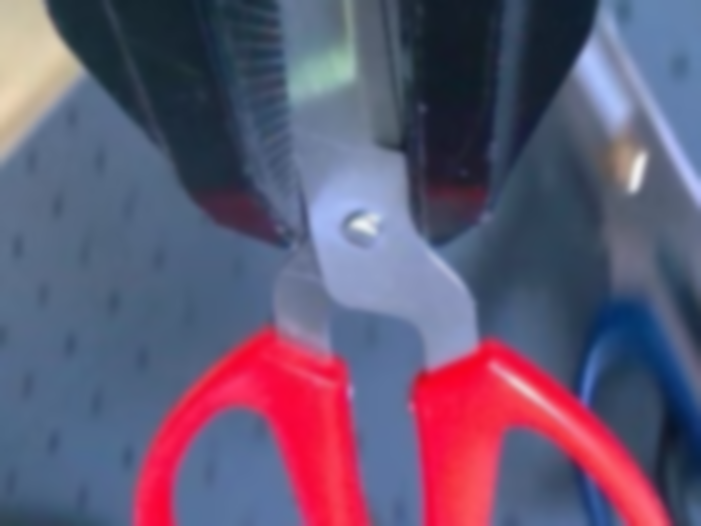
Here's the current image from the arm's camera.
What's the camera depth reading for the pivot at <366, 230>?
about 9.5 cm

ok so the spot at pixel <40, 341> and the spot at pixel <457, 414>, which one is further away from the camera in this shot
the spot at pixel <40, 341>

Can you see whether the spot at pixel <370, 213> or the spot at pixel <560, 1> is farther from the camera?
the spot at pixel <370, 213>

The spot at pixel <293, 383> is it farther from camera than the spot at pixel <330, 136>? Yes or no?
yes

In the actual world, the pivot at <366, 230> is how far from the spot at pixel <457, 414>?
about 2.9 cm

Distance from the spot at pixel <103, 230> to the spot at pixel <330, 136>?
about 27.1 cm

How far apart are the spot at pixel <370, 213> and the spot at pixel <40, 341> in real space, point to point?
about 27.8 cm

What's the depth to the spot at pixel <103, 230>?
about 34.2 cm

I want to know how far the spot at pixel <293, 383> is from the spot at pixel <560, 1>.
about 6.4 cm

